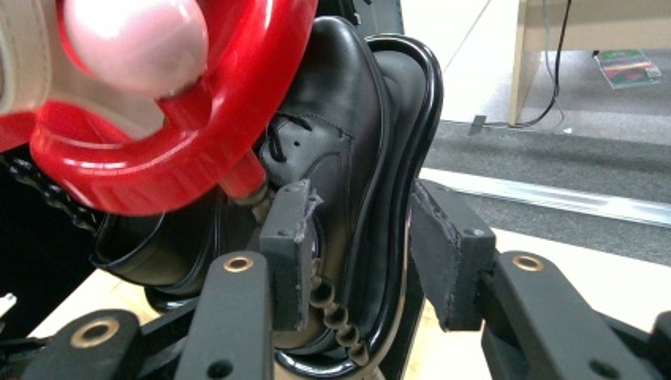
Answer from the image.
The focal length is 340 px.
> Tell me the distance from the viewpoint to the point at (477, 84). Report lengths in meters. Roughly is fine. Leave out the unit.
1.8
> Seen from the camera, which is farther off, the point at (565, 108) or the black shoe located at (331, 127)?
point at (565, 108)
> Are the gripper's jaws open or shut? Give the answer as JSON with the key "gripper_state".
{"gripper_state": "open"}
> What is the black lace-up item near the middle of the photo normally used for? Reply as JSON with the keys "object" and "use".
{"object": "shoe", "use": "worn on the foot"}
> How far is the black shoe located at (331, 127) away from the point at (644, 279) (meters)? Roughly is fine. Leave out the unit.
0.3
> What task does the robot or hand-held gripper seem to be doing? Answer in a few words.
Picking up a black item
